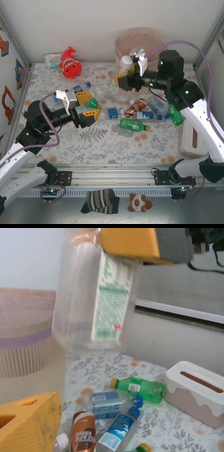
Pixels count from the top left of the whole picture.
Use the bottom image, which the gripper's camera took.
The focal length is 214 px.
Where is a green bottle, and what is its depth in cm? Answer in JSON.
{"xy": [138, 388], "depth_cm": 61.3}
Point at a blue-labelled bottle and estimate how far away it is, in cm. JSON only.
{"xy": [116, 432], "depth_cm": 45.7}
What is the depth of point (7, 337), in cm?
34.4
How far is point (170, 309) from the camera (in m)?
0.853
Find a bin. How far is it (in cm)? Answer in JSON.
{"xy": [7, 327], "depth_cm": 33.9}
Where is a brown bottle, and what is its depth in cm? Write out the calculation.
Pixel: (83, 430)
Edge pixels: (71, 431), (95, 431)
Size in pixels = 95 - 71 = 24 px
Physical size ≈ 5.2 cm
Depth = focal length * physical size / size in pixels = 214 * 5.2 / 24 = 46.4 cm
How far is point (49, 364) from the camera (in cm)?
41.1
